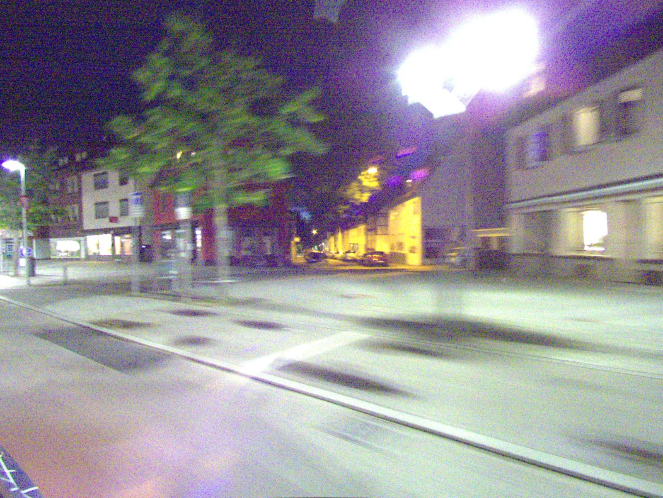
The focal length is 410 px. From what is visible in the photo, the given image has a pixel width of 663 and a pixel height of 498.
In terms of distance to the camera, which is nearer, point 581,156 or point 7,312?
point 7,312

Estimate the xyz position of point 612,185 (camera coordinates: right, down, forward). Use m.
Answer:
(9.00, -1.97, 13.44)

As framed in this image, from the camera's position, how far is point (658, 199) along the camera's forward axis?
1216 centimetres

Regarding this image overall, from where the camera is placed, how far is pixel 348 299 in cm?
1014

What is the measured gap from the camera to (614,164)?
13741 millimetres

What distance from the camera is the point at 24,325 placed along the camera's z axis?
8.03 metres

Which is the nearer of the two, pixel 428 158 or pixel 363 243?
pixel 428 158

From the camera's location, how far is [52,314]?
9.19m

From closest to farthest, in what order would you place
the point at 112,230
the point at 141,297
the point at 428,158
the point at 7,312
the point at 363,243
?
the point at 7,312 < the point at 141,297 < the point at 112,230 < the point at 428,158 < the point at 363,243

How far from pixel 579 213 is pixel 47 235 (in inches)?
2013

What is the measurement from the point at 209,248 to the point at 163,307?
19.6 metres

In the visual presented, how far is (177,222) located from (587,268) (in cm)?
2533

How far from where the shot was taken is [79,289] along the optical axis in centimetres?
1386

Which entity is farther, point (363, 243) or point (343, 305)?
point (363, 243)

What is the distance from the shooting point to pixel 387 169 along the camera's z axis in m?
30.2

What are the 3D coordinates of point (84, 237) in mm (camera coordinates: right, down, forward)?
(-25306, -1116, 41886)

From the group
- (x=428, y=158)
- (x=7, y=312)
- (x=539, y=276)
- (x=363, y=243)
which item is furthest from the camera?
(x=363, y=243)

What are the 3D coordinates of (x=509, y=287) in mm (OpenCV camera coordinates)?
(4816, 1024, 11284)

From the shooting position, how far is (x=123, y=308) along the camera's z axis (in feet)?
31.5

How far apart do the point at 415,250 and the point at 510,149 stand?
17.5 meters

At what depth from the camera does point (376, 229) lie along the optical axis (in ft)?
183

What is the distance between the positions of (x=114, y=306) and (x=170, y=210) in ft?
78.3

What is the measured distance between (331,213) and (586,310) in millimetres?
26166
